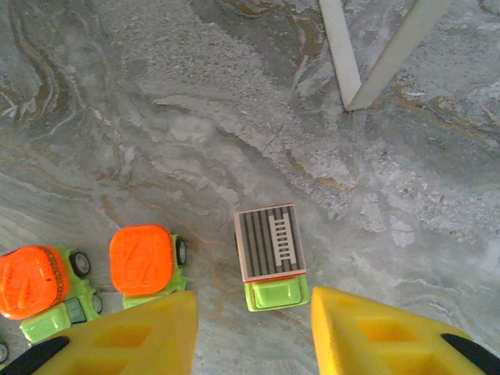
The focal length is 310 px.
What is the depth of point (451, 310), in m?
0.150
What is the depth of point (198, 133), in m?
0.170
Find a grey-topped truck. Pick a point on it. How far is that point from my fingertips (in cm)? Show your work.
Where the fingertips would meet: pixel (254, 303), depth: about 9.3 cm
Grey-topped truck: pixel (269, 253), depth: about 12.3 cm
Ahead = object depth - fingertip depth = 12.3 - 9.3 = 3.0 cm
Right of the fingertips: about 0.7 cm
Down from the fingertips: about -0.9 cm
Total distance = sqrt(ahead^2 + right^2 + down^2) = sqrt(3.0^2 + 0.7^2 + (-0.9)^2) = 3.2 cm
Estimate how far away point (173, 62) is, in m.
0.176
